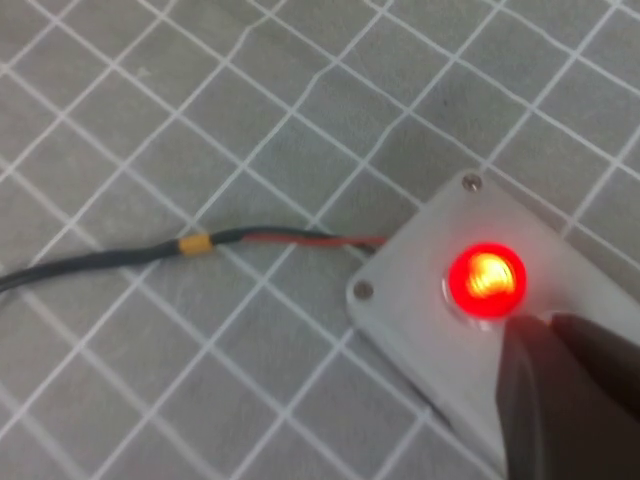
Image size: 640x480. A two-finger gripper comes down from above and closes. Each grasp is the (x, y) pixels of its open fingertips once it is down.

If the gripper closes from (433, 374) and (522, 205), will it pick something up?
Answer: Yes

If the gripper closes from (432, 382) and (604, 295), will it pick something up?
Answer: No

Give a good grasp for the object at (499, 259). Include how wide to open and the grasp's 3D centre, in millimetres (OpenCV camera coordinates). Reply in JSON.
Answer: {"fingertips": [[420, 257], [547, 321]], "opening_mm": 49, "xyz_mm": [62, 15, 220]}

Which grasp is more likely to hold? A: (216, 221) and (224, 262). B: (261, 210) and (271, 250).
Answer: A

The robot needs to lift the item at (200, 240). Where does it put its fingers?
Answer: [[201, 218], [208, 273]]

